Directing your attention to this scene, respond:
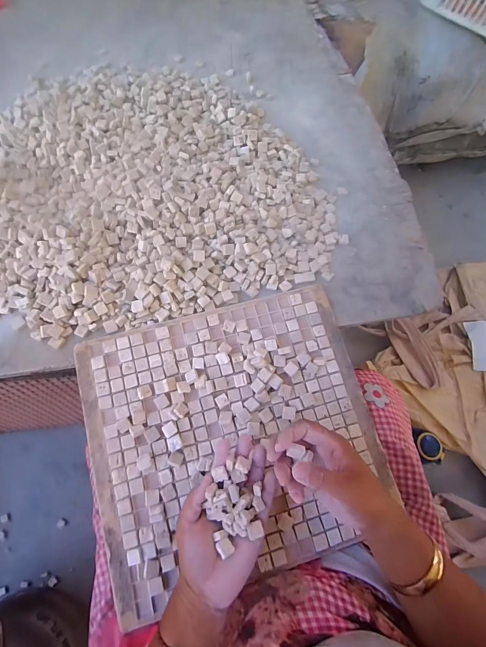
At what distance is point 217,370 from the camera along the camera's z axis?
0.418m

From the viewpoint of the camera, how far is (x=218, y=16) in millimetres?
722

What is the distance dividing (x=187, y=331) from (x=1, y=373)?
0.249 meters

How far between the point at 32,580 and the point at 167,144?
3.166ft

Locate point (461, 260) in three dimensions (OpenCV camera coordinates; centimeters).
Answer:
(78.6, -22.7, 114.2)

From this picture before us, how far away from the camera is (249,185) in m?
0.493

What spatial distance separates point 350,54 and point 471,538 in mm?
1250

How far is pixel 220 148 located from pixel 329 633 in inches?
25.62

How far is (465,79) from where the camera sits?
0.871 metres

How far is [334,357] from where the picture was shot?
43.2cm

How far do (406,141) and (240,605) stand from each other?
126.2 centimetres

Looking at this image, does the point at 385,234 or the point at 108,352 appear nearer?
the point at 108,352

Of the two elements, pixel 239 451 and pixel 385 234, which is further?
pixel 385 234

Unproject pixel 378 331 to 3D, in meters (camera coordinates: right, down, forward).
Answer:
(0.405, 0.025, 0.951)

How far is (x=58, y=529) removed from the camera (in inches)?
30.30

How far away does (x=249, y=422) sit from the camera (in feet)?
1.296

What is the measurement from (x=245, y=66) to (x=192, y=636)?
0.897m

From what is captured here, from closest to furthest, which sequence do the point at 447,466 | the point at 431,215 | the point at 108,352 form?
the point at 108,352 < the point at 447,466 < the point at 431,215

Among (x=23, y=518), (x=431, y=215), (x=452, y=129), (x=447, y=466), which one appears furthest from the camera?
(x=431, y=215)

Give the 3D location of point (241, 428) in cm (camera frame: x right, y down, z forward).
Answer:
(-0.2, 13.2, 39.7)

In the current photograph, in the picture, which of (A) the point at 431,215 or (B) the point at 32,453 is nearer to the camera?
(B) the point at 32,453

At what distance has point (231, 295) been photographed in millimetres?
451

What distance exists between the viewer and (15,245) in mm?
454
